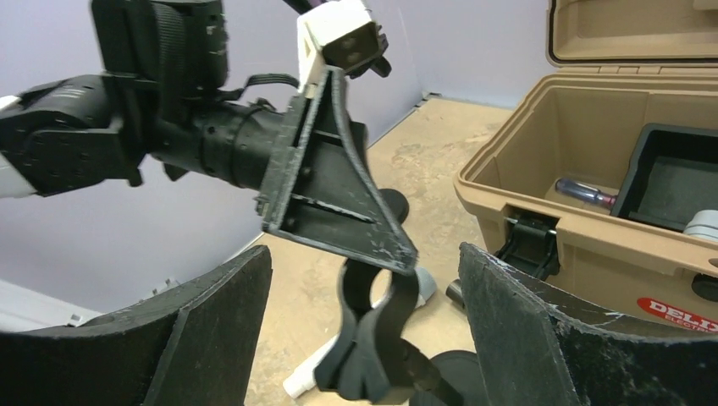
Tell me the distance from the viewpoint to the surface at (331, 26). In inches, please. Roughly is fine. 9 inches
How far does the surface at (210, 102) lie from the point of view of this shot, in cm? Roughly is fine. 25 centimetres
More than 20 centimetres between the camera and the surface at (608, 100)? yes
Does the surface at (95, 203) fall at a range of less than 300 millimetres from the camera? no
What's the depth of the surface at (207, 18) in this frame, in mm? 211 millimetres
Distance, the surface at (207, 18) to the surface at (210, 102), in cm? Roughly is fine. 5 centimetres
